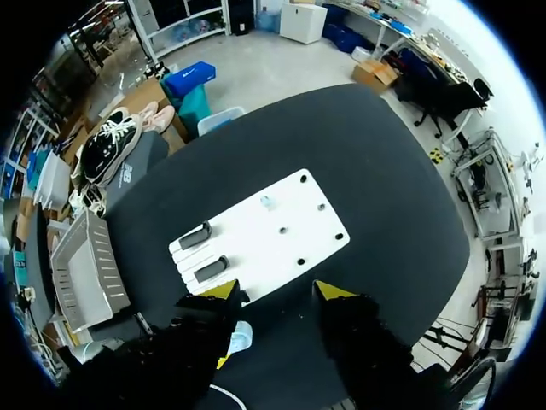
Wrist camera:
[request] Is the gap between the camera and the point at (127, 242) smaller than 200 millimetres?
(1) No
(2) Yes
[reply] 1
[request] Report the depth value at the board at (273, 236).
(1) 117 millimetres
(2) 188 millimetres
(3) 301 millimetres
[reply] 3
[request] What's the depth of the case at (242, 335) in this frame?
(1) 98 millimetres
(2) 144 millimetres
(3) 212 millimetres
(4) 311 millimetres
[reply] 2
